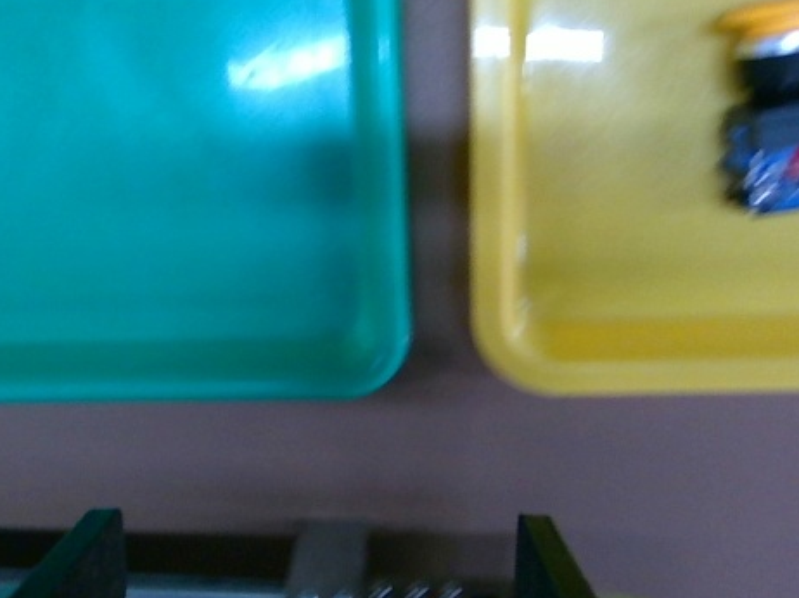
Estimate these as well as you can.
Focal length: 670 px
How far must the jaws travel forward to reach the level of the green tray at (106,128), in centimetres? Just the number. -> 13.8
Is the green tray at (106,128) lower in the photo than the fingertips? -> no
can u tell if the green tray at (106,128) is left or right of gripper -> left
